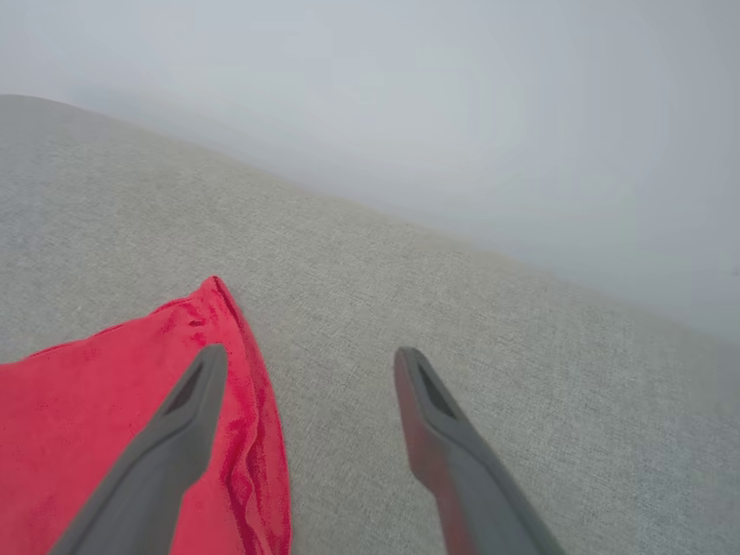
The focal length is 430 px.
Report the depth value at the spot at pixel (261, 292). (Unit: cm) Roughly 28.4 centimetres from the viewpoint.
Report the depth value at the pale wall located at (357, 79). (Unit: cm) Roughly 40.7 centimetres from the viewpoint.
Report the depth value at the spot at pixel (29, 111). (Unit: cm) Roughly 40.8 centimetres from the viewpoint.
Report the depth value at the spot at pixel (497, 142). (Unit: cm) Roughly 40.9 centimetres from the viewpoint.
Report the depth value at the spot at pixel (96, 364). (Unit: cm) Roughly 23.5 centimetres from the viewpoint.
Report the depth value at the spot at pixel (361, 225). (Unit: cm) Roughly 34.5 centimetres from the viewpoint.
